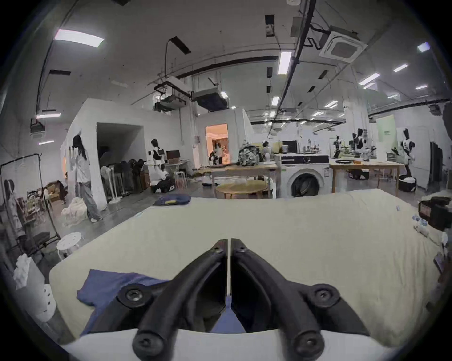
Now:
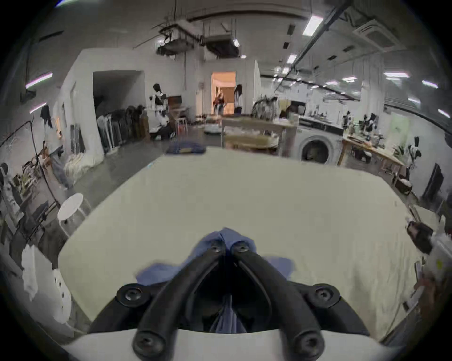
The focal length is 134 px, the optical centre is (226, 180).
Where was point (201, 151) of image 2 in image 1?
[186, 201]
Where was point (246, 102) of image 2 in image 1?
hidden
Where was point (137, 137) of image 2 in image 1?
[138, 190]
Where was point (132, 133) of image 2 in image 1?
[134, 185]
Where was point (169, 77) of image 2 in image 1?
[167, 133]
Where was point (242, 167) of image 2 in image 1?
[219, 214]
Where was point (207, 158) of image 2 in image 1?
[190, 208]
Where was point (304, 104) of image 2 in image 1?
[294, 142]
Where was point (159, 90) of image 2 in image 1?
[156, 145]
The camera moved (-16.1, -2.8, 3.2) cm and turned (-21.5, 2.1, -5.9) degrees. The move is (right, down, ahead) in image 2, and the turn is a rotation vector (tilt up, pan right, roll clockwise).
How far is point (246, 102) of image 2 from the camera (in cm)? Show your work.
Match in image 1: hidden, so can't triangulate
Depth ≈ 529.2 cm
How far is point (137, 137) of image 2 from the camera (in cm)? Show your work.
Match in image 1: (138, 190)
Lens distortion: too large to triangulate
Depth ≈ 372.0 cm
